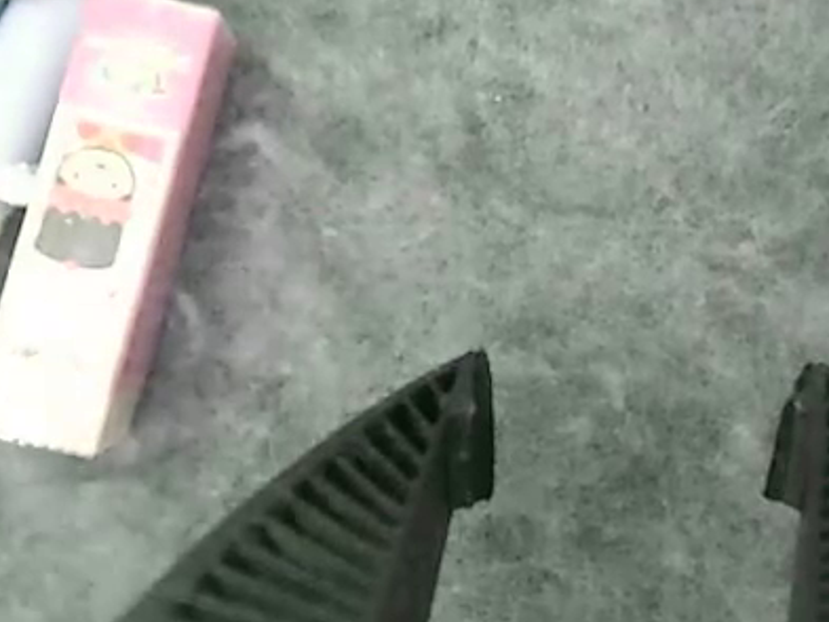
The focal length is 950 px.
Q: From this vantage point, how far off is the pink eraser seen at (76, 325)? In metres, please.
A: 0.118 meters
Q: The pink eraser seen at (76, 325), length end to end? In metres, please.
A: 0.057 meters
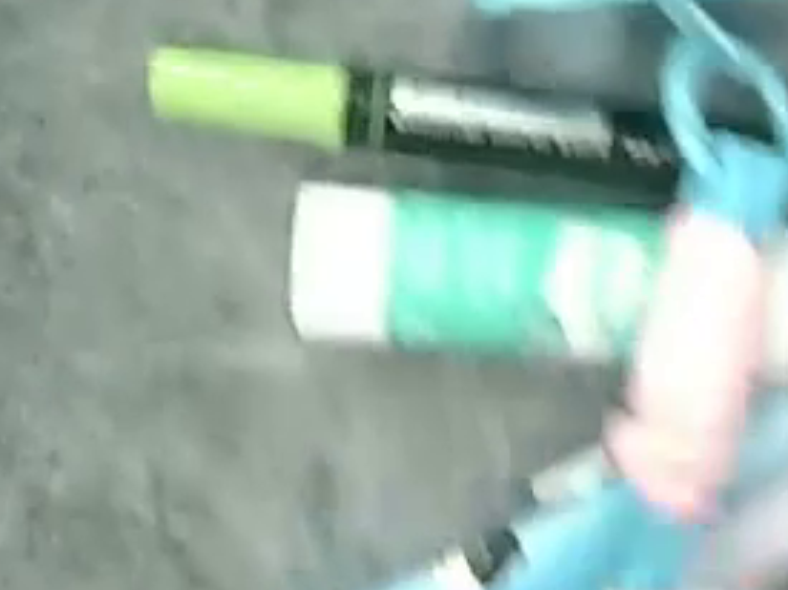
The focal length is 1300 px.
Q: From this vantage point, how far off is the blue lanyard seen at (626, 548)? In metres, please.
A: 0.181 meters
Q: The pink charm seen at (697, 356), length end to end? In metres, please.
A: 0.037 meters
